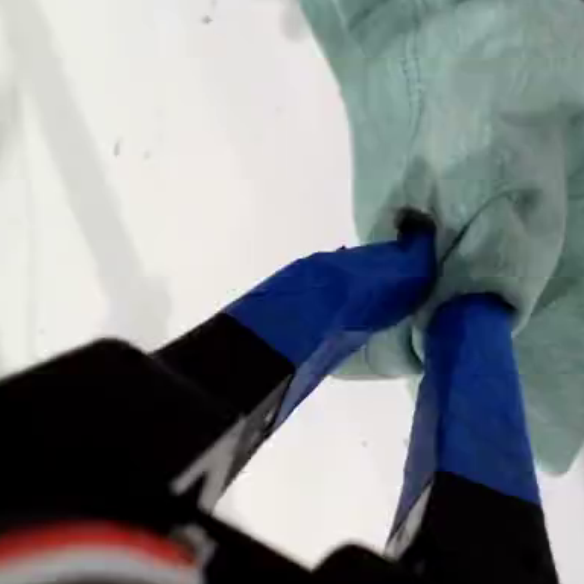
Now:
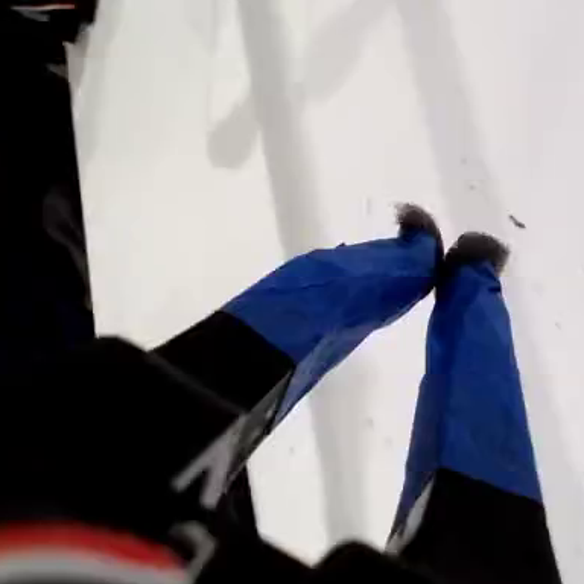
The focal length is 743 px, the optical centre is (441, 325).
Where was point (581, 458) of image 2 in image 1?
out of view
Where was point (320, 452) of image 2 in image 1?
out of view
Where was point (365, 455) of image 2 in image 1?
out of view
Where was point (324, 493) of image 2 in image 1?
out of view
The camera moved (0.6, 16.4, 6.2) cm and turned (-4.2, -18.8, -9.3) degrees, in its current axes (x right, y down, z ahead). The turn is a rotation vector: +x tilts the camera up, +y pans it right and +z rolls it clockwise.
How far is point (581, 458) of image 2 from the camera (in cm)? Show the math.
Match in image 1: out of view, so can't triangulate
Estimated depth ≈ 31.4 cm
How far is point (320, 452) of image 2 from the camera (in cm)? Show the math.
Match in image 1: out of view, so can't triangulate
Estimated depth ≈ 47.8 cm
